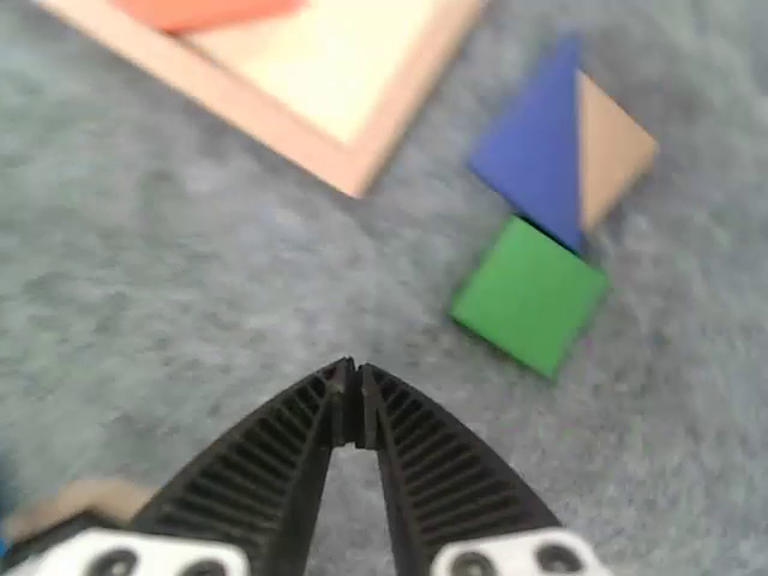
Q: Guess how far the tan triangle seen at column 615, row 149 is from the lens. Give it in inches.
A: Approx. 6.3 in.
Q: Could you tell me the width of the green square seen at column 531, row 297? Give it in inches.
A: Approx. 1.5 in.
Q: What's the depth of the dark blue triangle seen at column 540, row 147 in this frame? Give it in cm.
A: Approx. 15.8 cm.
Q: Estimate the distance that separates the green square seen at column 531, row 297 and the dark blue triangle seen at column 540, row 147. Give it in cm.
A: Approx. 4.4 cm.
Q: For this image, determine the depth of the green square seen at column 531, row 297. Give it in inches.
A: Approx. 6.4 in.
